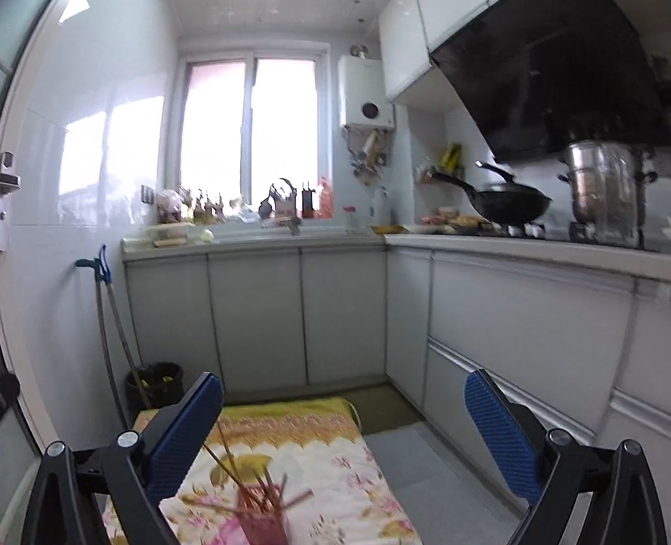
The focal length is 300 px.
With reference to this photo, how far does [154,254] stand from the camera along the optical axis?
109.9cm

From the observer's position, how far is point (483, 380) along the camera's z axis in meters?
0.095

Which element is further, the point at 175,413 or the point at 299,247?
the point at 299,247

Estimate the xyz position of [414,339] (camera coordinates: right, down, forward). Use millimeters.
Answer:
(317, 266, 1161)

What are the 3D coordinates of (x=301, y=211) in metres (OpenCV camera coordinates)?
(-0.207, -0.374, 1.806)

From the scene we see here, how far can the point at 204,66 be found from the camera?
165.8cm

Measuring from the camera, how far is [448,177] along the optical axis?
0.880 meters

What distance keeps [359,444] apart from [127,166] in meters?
1.447

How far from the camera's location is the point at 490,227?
1.056 meters

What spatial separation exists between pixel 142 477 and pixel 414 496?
0.966m

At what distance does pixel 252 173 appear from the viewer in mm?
1831

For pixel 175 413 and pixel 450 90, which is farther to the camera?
pixel 450 90

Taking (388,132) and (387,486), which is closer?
(387,486)

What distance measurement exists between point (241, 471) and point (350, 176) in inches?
66.78

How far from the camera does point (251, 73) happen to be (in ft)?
5.665

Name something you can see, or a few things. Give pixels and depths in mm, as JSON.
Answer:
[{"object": "sticks", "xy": [238, 471], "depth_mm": 515}, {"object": "holder", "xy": [263, 522], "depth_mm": 318}]

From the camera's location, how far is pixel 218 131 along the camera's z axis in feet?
5.746

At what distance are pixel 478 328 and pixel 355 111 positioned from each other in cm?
145.8
